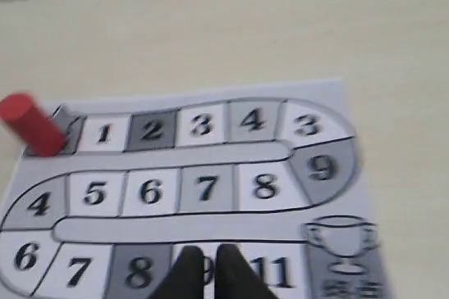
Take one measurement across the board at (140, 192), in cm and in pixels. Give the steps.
Physical size ≈ 29.8 cm
Edge pixels: (9, 185), (371, 206)
Size in the image = √((371 − 9)² + (206 − 185)²) = 363 px
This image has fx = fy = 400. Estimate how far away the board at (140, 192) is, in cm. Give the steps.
Distance from the camera = focal length × physical size ÷ size in the image = 400 × 29.8 ÷ 363 = 32.8 cm
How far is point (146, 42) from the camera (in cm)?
44.7
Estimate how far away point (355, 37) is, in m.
0.390
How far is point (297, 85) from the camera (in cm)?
36.7
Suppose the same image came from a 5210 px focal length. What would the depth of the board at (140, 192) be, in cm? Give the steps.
Distance from the camera = focal length × physical size ÷ size in the image = 5210 × 29.8 ÷ 363 = 427.7 cm
